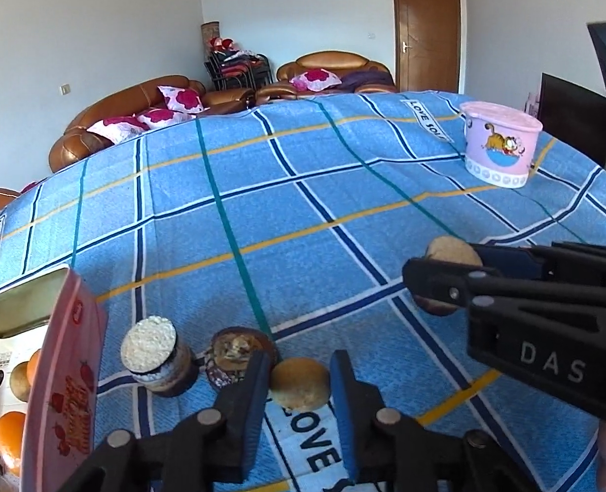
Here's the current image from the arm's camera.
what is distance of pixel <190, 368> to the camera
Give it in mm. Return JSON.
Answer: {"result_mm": 137}
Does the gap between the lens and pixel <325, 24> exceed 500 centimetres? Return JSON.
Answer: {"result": false}
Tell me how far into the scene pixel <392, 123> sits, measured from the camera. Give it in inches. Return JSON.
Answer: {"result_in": 14}
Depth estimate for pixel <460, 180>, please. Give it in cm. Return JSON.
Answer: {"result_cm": 30}
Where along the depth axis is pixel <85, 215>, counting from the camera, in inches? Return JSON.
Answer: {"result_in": 10}
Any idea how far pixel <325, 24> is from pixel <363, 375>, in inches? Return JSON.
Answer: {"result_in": 169}
